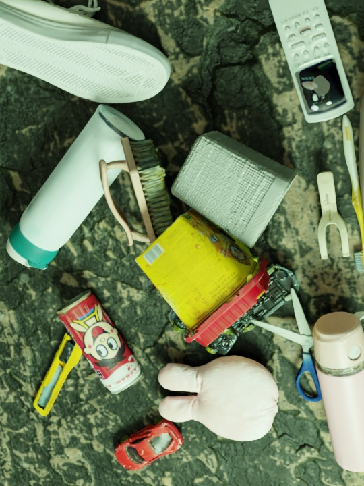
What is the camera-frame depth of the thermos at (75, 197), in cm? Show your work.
Edges: (126, 116), (20, 263)
Physical size across the line of sight ~ 22.3 cm
Size in pixels = sqrt((126 - 20)**2 + (263 - 116)**2) = 181 px
Focal length ~ 620 px
Depth = focal length * physical size / size in pixels = 620 * 22.3 / 181 = 76.4 cm
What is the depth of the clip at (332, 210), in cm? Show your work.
Edges: (330, 171), (342, 256)
Physical size across the line of sight ~ 9.8 cm
Size in pixels = sqrt((342 - 330)**2 + (256 - 171)**2) = 86 px
Depth = focal length * physical size / size in pixels = 620 * 9.8 / 86 = 70.7 cm
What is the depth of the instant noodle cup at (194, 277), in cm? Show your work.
Edges: (160, 234), (241, 316)
Physical size across the line of sight ~ 13.0 cm
Size in pixels = sqrt((241 - 160)**2 + (316 - 234)**2) = 115 px
Depth = focal length * physical size / size in pixels = 620 * 13.0 / 115 = 70.1 cm
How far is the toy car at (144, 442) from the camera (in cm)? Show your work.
Edges: (117, 461), (179, 429)
Physical size across the line of sight ~ 9.6 cm
Size in pixels = sqrt((179 - 117)**2 + (461 - 429)**2) = 70 px
Depth = focal length * physical size / size in pixels = 620 * 9.6 / 70 = 85.0 cm
